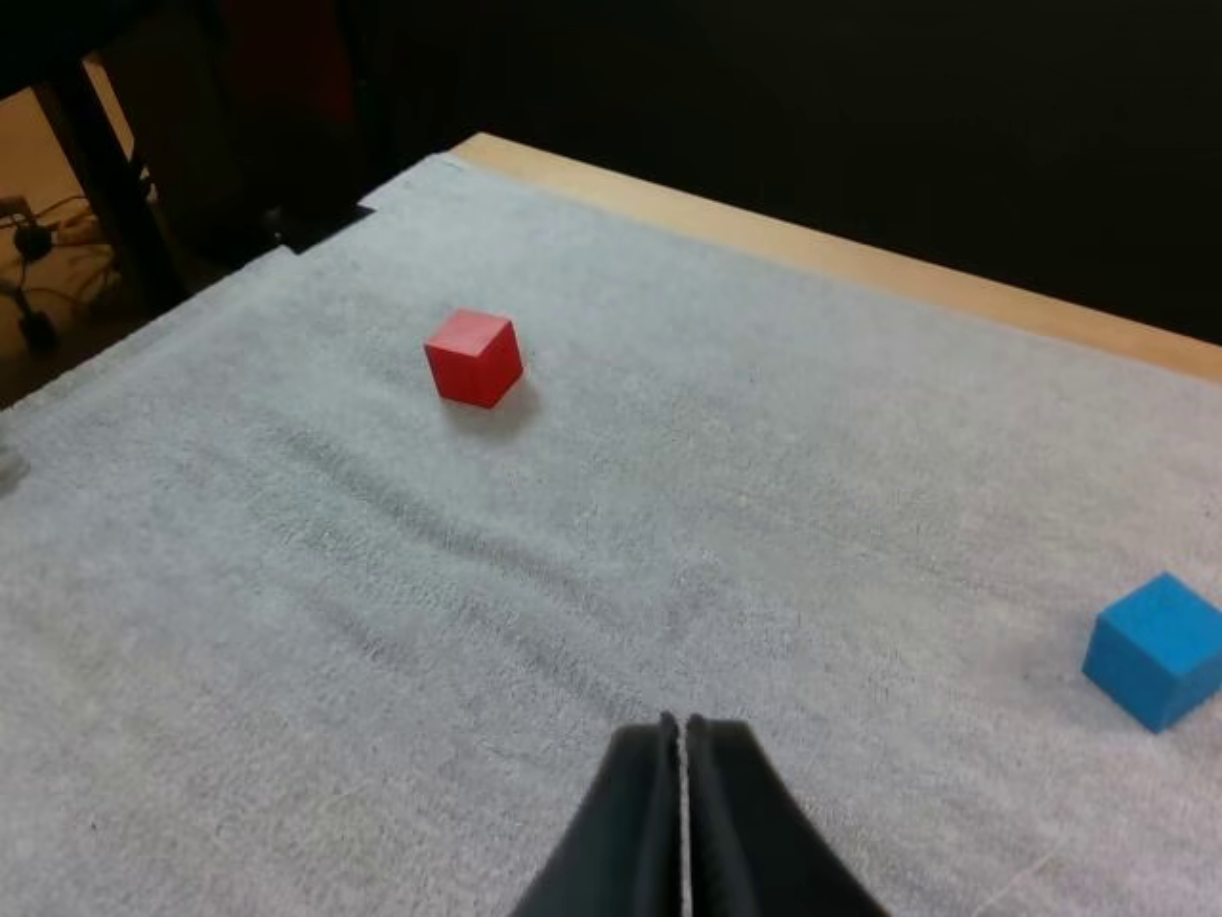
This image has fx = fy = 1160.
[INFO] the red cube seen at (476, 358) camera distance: 65.8 centimeters
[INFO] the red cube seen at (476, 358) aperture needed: 6.0 centimeters
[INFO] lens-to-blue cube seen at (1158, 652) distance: 45.8 centimeters
